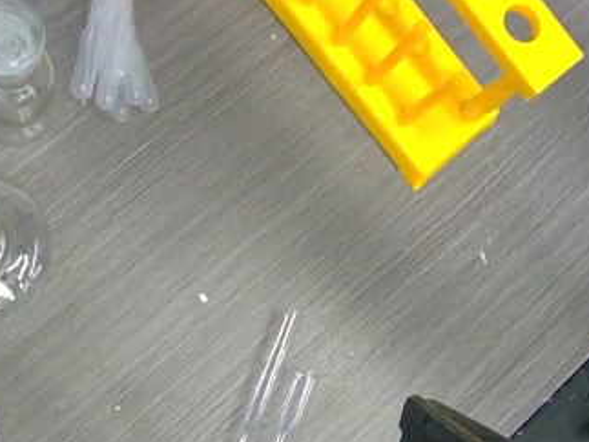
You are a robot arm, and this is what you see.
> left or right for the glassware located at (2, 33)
I'd say left.
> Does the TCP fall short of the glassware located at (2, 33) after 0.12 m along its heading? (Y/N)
Y
